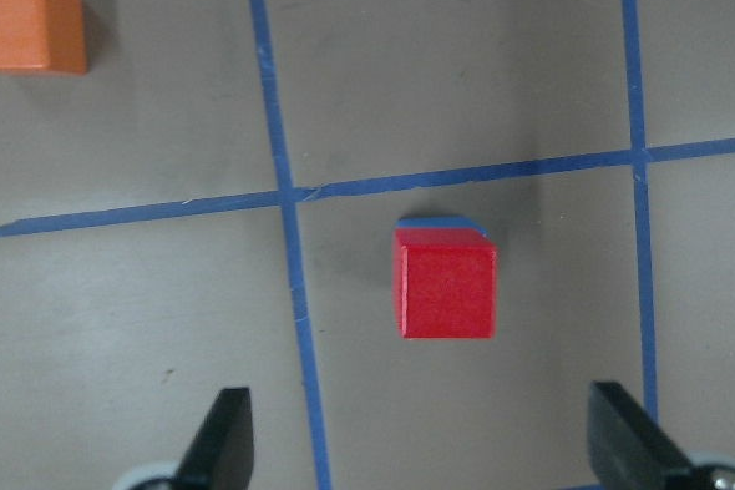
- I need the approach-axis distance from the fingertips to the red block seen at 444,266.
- 13.6 cm
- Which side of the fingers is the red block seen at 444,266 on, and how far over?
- right by 2.3 cm
